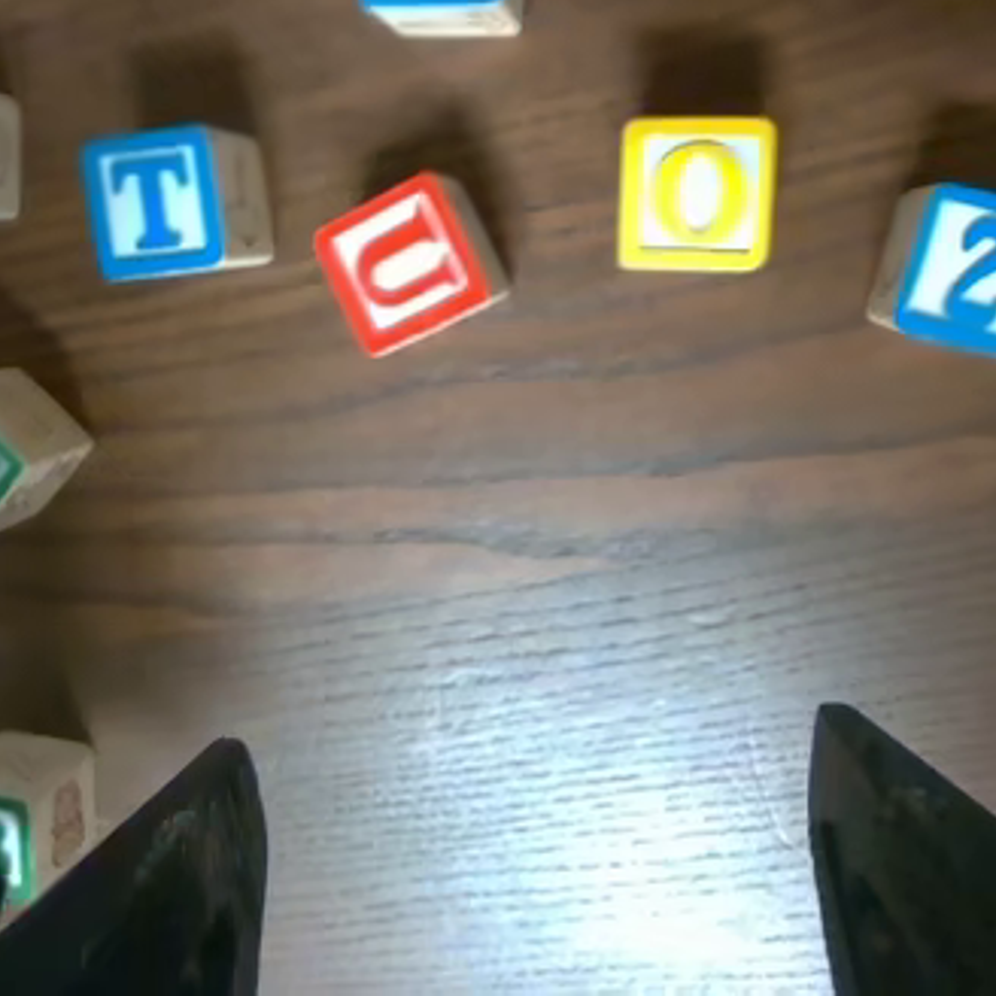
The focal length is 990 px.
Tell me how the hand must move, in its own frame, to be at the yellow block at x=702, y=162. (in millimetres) 38 right, 41 up and 130 forward
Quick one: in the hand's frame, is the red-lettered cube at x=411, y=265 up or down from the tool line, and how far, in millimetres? 19 up
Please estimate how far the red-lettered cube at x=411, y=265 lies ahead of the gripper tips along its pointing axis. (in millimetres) 134
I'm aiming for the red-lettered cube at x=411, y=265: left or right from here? left
